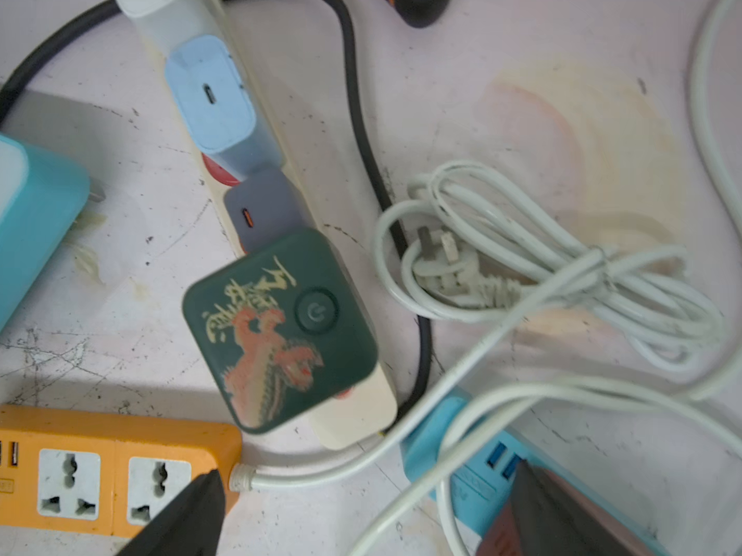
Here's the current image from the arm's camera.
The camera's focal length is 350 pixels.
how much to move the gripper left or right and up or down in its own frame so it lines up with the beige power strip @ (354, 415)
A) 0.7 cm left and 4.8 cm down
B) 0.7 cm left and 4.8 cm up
A
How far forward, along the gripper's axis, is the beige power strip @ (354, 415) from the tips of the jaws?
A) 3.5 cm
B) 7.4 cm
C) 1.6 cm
B
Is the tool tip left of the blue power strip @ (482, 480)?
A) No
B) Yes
B
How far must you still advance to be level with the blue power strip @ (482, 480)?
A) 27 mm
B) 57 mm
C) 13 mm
B
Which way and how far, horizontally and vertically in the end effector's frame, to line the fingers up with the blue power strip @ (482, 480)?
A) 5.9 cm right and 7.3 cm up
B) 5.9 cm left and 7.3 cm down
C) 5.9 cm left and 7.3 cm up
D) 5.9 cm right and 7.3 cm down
D
